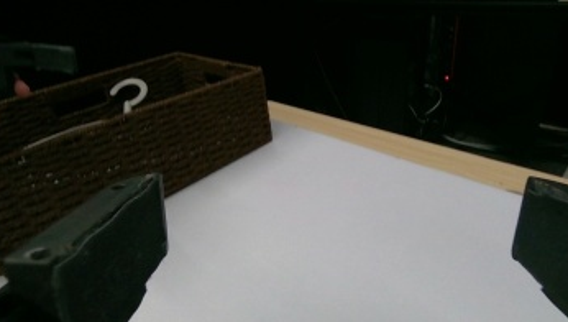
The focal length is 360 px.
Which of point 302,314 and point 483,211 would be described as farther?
point 483,211

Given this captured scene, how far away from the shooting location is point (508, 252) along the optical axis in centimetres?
32.5

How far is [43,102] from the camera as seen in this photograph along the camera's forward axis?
57.2 centimetres

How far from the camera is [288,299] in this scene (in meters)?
0.319

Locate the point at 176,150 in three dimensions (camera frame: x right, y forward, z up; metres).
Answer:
(-0.141, 0.480, 0.014)

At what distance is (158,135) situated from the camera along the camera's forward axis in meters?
0.456

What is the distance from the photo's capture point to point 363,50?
5.134ft

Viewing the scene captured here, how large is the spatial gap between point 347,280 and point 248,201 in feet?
0.579

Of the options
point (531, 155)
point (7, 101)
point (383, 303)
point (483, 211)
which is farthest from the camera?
point (531, 155)

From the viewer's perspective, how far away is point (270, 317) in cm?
30.7

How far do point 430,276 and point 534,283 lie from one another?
0.277 feet

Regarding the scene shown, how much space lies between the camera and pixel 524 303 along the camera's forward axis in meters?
0.279

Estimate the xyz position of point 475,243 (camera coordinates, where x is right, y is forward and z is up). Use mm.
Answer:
(188, 341, -82)

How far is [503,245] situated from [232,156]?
37.3 cm

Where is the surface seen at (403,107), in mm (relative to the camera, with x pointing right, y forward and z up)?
(537, 1575, 240)

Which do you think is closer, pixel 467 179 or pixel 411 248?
pixel 411 248

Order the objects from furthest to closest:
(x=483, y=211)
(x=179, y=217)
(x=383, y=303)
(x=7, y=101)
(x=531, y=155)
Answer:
(x=531, y=155), (x=7, y=101), (x=179, y=217), (x=483, y=211), (x=383, y=303)

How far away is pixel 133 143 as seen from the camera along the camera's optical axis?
438mm

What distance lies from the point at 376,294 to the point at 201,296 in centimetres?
16.1

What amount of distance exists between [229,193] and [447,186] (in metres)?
0.278

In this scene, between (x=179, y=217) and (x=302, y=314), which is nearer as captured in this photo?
(x=302, y=314)

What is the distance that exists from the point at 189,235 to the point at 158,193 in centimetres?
34.8

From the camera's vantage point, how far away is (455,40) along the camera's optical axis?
167.4 centimetres
